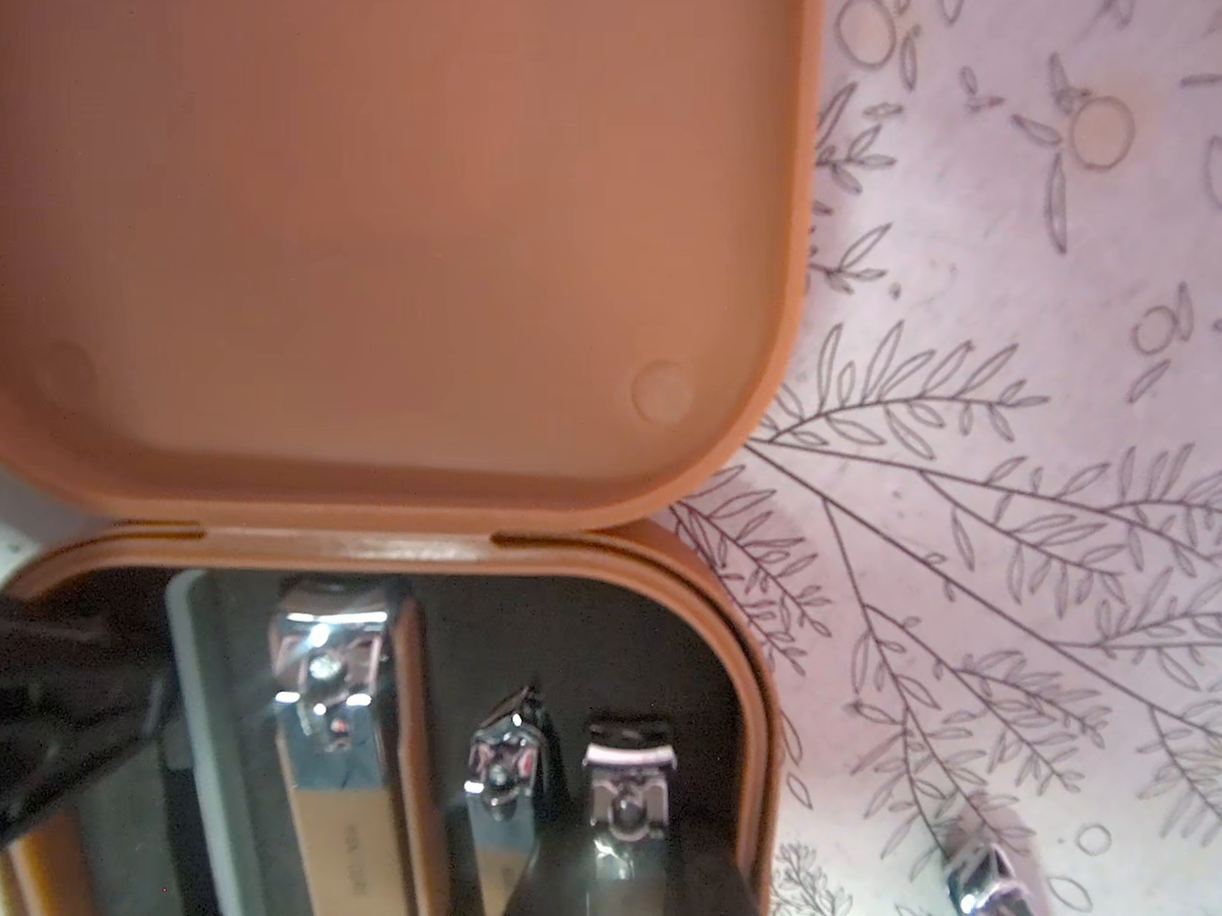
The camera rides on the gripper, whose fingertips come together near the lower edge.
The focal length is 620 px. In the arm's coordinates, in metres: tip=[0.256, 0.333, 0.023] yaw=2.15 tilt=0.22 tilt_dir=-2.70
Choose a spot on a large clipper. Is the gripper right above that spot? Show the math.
Large clipper: at (345, 810)
Going straight down, the gripper lands at: (629, 867)
Gap right in the image ≈ -0.040 m
Gap up in the image ≈ 0.014 m
Image right, in the arm's axes = (cos(yaw), sin(yaw)) = (cos(2.15), sin(2.15)) = (-0.547, 0.837)
Image up, in the arm's axes = (-sin(yaw), cos(yaw)) = (-0.837, -0.547)
Move = gap right × image right + gap up × image up = -0.040 × (-0.547, 0.837) + 0.014 × (-0.837, -0.547) = (0.010, -0.041) m
Goal = tip + move = (0.256, 0.333) + (0.010, -0.041) = (0.266, 0.292) m
Length of the move = √(0.010² + (-0.041)²) = 0.042 m
Lined up (within 0.02 m)? 0.042 ≥ 0.02, so no
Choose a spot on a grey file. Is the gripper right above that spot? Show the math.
Grey file: at (212, 782)
Going straight down, the gripper lands at: (629, 867)
Gap right in the image ≈ -0.063 m
Gap up in the image ≈ 0.013 m
Image right, in the arm's axes = (cos(yaw), sin(yaw)) = (cos(2.15), sin(2.15)) = (-0.547, 0.837)
Image up, in the arm's axes = (-sin(yaw), cos(yaw)) = (-0.837, -0.547)
Move = gap right × image right + gap up × image up = -0.063 × (-0.547, 0.837) + 0.013 × (-0.837, -0.547) = (0.024, -0.060) m
Goal = tip + move = (0.256, 0.333) + (0.024, -0.060) = (0.280, 0.273) m
Length of the move = √(0.024² + (-0.060)²) = 0.065 m
Lined up (within 0.02 m)? 0.065 ≥ 0.02, so no
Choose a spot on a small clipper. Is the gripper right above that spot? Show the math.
Small clipper: at (627, 782)
Going straight down, the gripper lands at: (629, 867)
Gap right in the image ≈ 0.000 m
Gap up in the image ≈ 0.016 m
Image right, in the arm's axes = (cos(yaw), sin(yaw)) = (cos(2.15), sin(2.15)) = (-0.547, 0.837)
Image up, in the arm's axes = (-sin(yaw), cos(yaw)) = (-0.837, -0.547)
Move = gap right × image right + gap up × image up = 0.000 × (-0.547, 0.837) + 0.016 × (-0.837, -0.547) = (-0.013, -0.009) m
Goal = tip + move = (0.256, 0.333) + (-0.013, -0.009) = (0.243, 0.324) m
Length of the move = √((-0.013)² + (-0.009)²) = 0.016 m
Lined up (within 0.02 m)? 0.016 < 0.02, so yes
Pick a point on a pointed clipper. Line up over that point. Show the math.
Pointed clipper: at (508, 782)
Going straight down, the gripper lands at: (629, 867)
Gap right in the image ≈ -0.018 m
Gap up in the image ≈ 0.015 m
Image right, in the arm's axes = (cos(yaw), sin(yaw)) = (cos(2.15), sin(2.15)) = (-0.547, 0.837)
Image up, in the arm's axes = (-sin(yaw), cos(yaw)) = (-0.837, -0.547)
Move = gap right × image right + gap up × image up = -0.018 × (-0.547, 0.837) + 0.015 × (-0.837, -0.547) = (-0.003, -0.023) m
Goal = tip + move = (0.256, 0.333) + (-0.003, -0.023) = (0.253, 0.310) m
Length of the move = √((-0.003)² + (-0.023)²) = 0.023 m
Lined up already (within 0.02 m)? 0.023 ≥ 0.02, so no
